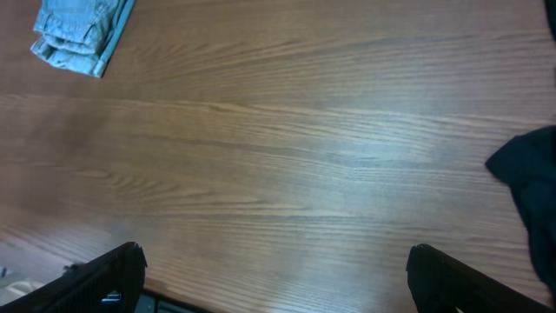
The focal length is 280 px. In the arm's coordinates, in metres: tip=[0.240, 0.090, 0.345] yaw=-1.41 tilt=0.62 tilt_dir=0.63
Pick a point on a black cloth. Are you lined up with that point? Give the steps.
Black cloth: at (522, 164)
Spot straight below the gripper: (348, 203)
Error right in the image ≈ 0.214 m
Error up in the image ≈ 0.053 m
Image right, in the arm's axes = (cos(yaw), sin(yaw)) = (cos(-1.41), sin(-1.41)) = (0.160, -0.987)
Image up, in the arm's axes = (-sin(yaw), cos(yaw)) = (0.987, 0.160)
Move = error right × image right + error up × image up = 0.214 × (0.160, -0.987) + 0.053 × (0.987, 0.160) = (0.087, -0.203) m
New position = tip + move = (0.240, 0.090) + (0.087, -0.203) = (0.327, -0.113) m
Distance to move = √(0.087² + (-0.203)²) = 0.221 m
Lined up (within 0.02 m)? 0.221 ≥ 0.02, so no
